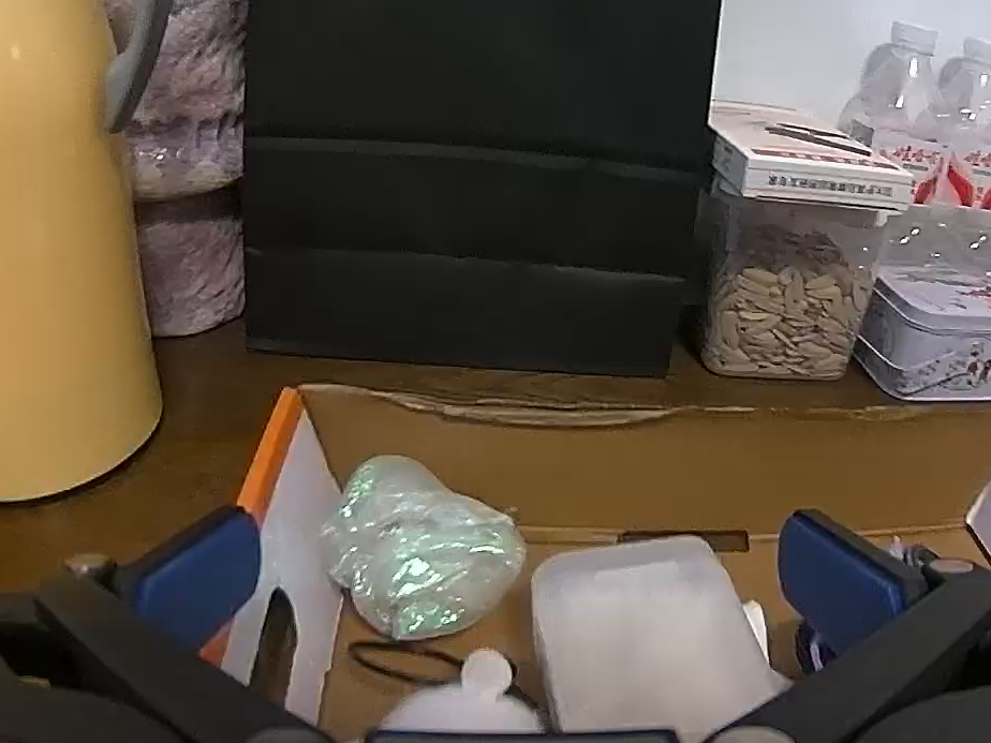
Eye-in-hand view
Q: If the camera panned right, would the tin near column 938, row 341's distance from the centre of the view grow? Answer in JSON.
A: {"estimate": "no"}
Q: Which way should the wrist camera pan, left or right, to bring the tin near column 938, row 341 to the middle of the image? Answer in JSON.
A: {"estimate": "right"}
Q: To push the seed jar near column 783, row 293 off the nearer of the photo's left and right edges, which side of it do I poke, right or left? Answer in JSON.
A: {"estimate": "left"}
